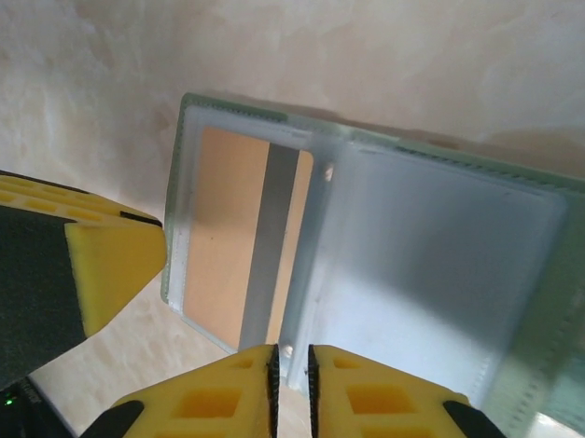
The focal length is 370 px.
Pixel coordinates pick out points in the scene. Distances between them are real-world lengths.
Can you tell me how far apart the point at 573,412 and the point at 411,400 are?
6.1 centimetres

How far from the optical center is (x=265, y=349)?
0.279 feet

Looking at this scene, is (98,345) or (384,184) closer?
(384,184)

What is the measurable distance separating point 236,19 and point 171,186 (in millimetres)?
82

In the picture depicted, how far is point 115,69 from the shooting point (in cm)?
19.5

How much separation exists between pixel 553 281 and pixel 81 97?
0.812ft

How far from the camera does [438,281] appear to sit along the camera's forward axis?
106 mm

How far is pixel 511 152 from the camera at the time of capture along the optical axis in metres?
0.097

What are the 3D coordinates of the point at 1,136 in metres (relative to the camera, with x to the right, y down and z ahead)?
(-0.239, -0.068, 0.299)

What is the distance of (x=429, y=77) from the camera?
10.6 cm

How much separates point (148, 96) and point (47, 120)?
11.7cm

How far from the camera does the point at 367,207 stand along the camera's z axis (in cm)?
11.7

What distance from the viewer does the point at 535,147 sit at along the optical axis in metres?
0.094

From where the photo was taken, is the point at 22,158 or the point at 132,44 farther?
the point at 22,158

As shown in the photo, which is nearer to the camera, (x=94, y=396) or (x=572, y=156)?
(x=572, y=156)

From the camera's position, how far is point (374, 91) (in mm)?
116

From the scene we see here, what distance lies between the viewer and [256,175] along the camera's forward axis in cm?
14.8

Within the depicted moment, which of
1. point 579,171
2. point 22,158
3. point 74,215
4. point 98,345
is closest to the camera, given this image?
point 579,171

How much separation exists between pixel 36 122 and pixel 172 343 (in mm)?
189

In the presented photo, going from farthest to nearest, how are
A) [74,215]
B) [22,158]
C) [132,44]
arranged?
1. [22,158]
2. [132,44]
3. [74,215]

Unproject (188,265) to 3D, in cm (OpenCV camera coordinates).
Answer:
(-5.1, 2.3, 18.0)

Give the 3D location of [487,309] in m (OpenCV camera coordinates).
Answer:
(0.053, 0.025, 0.100)
